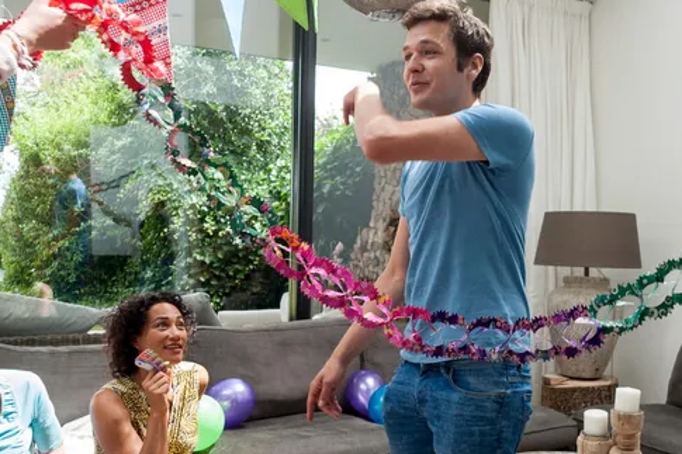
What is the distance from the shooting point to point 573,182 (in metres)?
4.98

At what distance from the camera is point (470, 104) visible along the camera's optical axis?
1735 millimetres

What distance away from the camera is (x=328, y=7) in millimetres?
4571

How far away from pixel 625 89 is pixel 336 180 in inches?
71.7

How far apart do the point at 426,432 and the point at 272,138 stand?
2.92 meters

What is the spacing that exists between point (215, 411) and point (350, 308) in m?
1.62

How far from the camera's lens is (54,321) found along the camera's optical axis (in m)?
3.71

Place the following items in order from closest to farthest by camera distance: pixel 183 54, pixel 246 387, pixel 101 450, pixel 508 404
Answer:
pixel 508 404
pixel 101 450
pixel 246 387
pixel 183 54

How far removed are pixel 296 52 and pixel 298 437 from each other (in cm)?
221

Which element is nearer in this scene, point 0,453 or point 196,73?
point 0,453

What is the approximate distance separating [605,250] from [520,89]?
3.85 ft

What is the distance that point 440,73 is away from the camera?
1.63 metres

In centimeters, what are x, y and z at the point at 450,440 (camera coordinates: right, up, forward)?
(23, -44, 161)

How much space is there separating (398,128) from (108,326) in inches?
52.5

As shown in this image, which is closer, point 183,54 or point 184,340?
point 184,340

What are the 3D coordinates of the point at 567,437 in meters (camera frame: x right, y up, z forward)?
(1.08, -1.00, 3.71)

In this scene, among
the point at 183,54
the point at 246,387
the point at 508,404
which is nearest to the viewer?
the point at 508,404

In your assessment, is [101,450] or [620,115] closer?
[101,450]

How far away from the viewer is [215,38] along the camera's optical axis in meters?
4.28

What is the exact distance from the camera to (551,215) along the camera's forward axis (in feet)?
14.3

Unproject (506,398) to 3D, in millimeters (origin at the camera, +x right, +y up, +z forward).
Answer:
(342, -353, 1623)

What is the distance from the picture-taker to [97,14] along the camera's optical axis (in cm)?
141

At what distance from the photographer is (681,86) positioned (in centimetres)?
445
